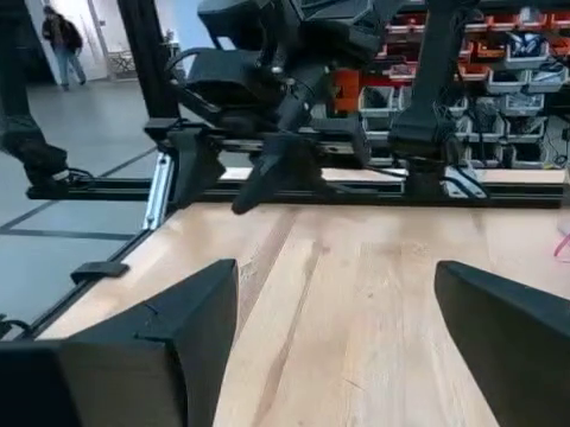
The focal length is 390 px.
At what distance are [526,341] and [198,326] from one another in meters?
0.061

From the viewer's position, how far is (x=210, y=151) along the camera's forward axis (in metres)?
0.370

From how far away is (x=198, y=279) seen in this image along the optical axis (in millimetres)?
86

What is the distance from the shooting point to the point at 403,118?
0.608 metres

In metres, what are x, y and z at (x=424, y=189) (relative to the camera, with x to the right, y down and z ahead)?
(0.252, -0.044, 0.676)

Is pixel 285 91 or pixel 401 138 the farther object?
pixel 401 138

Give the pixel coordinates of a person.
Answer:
(67, 43)

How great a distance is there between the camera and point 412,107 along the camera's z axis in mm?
600

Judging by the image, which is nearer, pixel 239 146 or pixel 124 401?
pixel 124 401

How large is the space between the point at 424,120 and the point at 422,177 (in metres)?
0.111

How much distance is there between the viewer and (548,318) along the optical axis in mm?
64

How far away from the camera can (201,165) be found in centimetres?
36.4

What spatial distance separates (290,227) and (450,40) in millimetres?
385

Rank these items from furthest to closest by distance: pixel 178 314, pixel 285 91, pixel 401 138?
pixel 401 138 → pixel 285 91 → pixel 178 314

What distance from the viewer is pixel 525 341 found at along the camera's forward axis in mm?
69

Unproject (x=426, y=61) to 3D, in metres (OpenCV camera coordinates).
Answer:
(0.220, -0.237, 0.578)

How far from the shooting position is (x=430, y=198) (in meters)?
0.686
